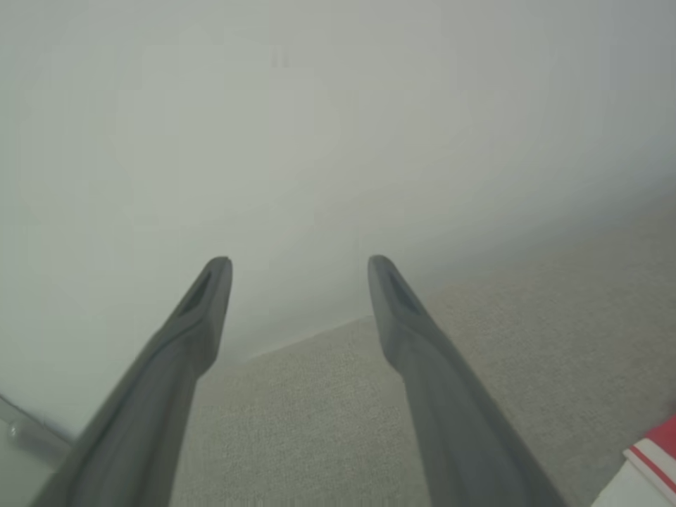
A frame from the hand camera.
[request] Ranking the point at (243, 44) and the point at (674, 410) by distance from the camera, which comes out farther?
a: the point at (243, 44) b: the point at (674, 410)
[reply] a
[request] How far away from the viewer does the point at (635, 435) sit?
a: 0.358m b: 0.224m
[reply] b
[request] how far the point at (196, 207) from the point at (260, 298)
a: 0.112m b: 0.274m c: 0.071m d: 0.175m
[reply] d
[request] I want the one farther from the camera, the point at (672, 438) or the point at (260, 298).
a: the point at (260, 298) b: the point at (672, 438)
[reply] a
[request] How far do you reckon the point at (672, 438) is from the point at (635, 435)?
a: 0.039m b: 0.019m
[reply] b
